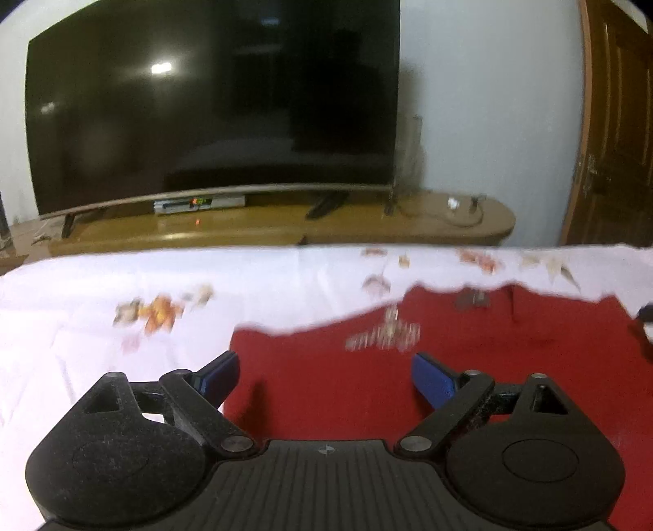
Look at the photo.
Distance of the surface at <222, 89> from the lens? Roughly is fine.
591 mm
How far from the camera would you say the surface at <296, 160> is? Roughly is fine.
716 mm
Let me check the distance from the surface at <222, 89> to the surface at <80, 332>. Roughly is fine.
627 mm
